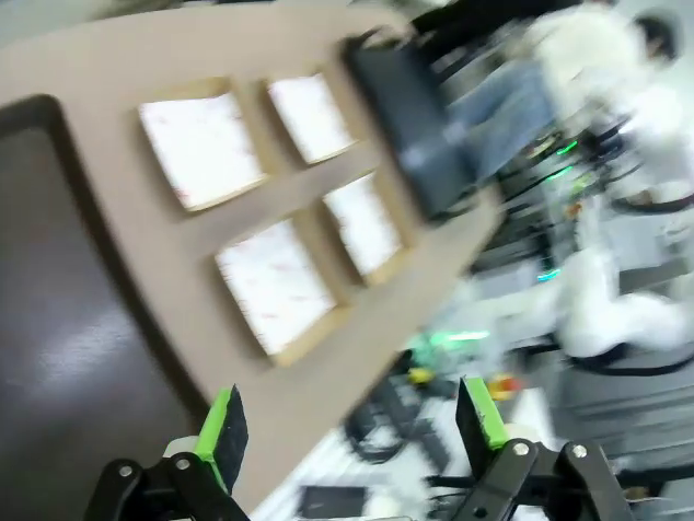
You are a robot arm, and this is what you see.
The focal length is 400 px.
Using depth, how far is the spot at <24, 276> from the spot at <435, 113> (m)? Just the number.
0.818
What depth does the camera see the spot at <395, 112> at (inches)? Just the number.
28.4
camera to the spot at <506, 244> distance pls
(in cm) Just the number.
244.7
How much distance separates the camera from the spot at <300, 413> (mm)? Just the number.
437
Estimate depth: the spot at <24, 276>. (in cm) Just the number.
26.4
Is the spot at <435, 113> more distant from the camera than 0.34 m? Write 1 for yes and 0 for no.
1
